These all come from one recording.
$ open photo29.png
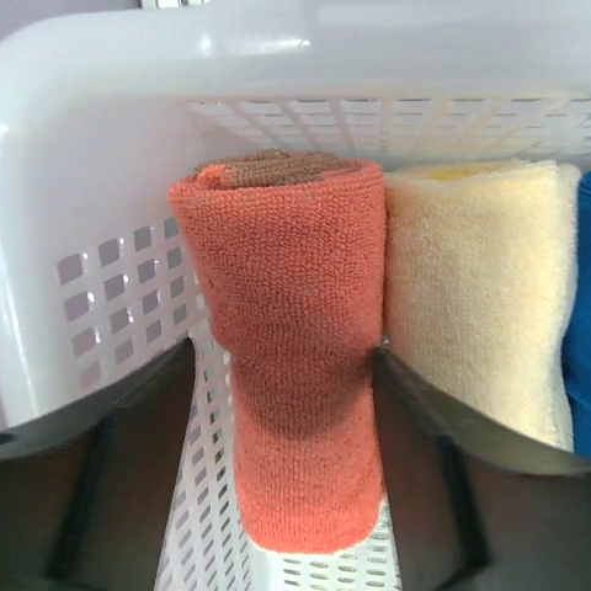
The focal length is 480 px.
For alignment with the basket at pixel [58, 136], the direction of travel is left.
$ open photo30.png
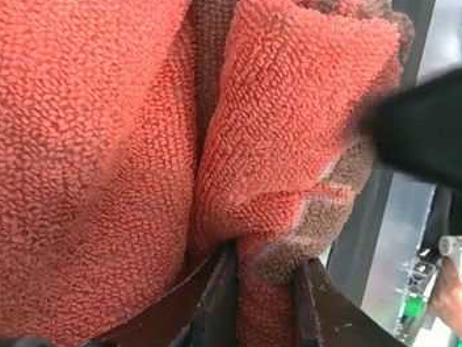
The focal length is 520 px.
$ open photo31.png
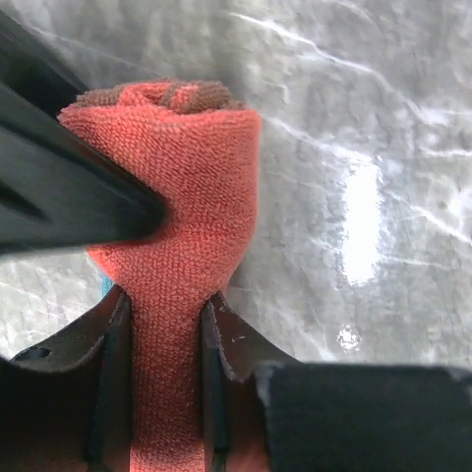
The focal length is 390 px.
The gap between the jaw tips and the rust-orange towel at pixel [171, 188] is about 0.05 m.
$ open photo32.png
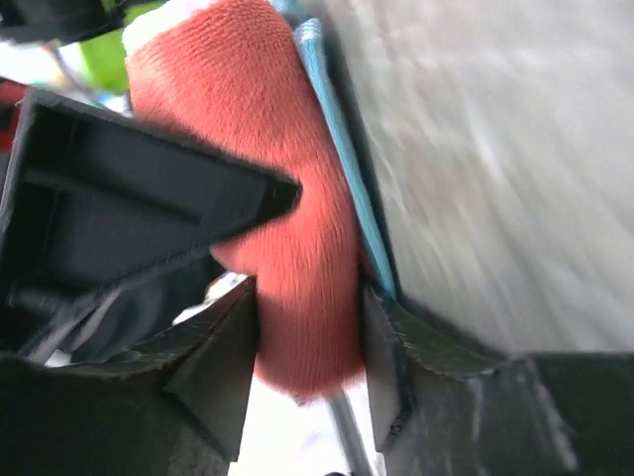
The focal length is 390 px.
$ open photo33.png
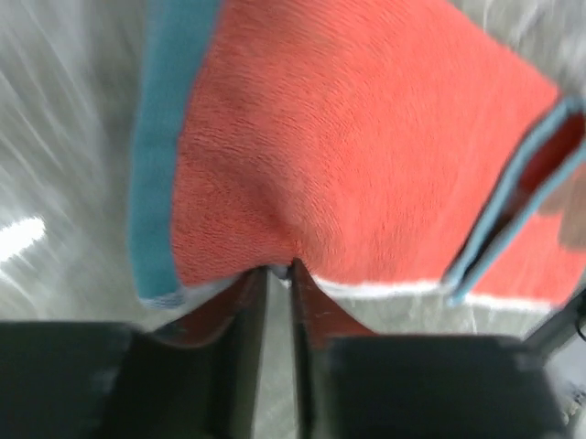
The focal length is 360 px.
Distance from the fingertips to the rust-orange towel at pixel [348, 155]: 0.05 m.
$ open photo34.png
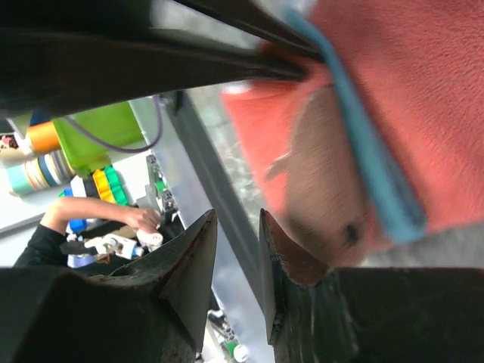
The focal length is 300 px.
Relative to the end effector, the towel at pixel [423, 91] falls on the right.
